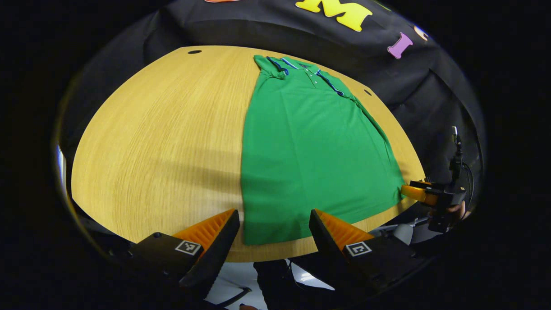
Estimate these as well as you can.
Looking at the spot at pixel column 234, row 97 and the spot at pixel column 382, row 85, the one further back is the spot at pixel column 382, row 85.
The camera sees the spot at pixel column 162, row 162 at a depth of 12 cm.
The distance from the camera to the spot at pixel column 332, row 79 is 40 cm.
